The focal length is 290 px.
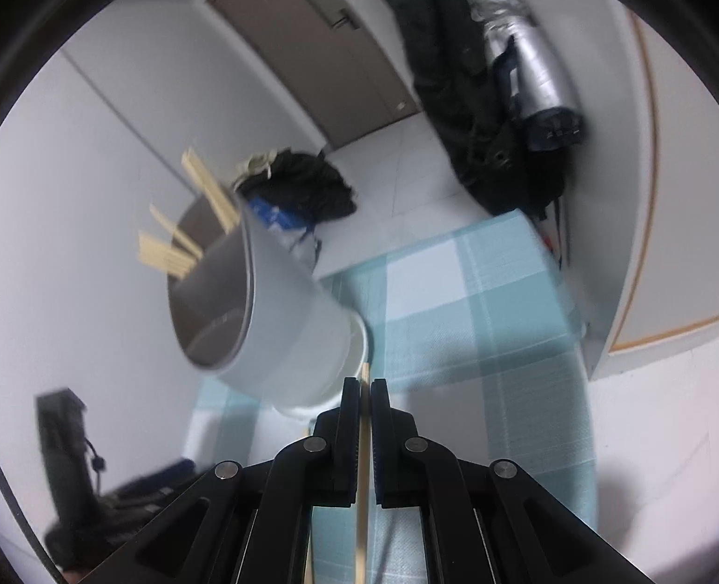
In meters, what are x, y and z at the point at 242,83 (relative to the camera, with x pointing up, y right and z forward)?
(1.564, -0.867, 1.577)

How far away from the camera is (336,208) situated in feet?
4.337

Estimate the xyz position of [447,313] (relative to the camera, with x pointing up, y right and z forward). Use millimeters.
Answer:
(-17, 68, 216)

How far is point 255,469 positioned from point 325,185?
4.340 ft

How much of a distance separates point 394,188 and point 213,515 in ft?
4.576

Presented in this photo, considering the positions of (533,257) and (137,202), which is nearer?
(533,257)

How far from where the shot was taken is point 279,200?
47.11 inches

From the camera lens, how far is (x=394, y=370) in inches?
8.31

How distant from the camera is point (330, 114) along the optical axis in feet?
6.934

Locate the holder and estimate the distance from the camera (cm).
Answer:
[275, 334], 16.4 cm

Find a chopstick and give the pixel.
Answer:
[362,478]

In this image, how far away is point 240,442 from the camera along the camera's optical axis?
248 millimetres

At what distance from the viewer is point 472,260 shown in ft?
0.767

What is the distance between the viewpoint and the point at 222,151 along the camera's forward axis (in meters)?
1.360

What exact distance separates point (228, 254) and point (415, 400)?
159mm

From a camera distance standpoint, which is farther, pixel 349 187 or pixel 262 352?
pixel 349 187

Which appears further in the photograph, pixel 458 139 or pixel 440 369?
pixel 458 139

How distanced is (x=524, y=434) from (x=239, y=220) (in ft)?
0.696

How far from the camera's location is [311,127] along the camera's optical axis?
218.1 cm

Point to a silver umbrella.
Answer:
[535,74]
